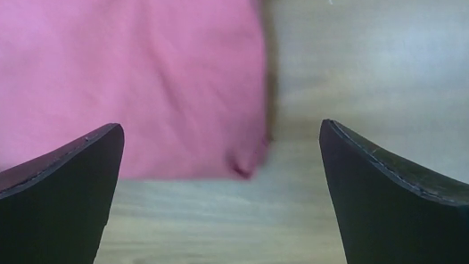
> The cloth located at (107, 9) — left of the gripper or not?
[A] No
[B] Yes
B
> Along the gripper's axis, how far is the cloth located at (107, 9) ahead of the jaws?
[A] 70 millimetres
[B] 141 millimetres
B
